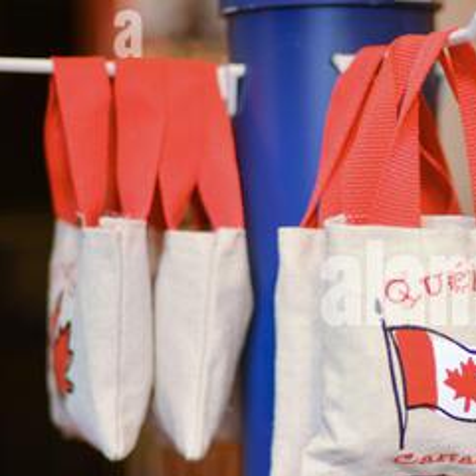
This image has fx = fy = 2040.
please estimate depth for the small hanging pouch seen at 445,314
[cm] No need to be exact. Close to 99cm.
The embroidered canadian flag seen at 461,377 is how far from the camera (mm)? Roughly 986mm.
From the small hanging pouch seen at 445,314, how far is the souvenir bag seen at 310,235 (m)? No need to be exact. Approximately 0.08m.
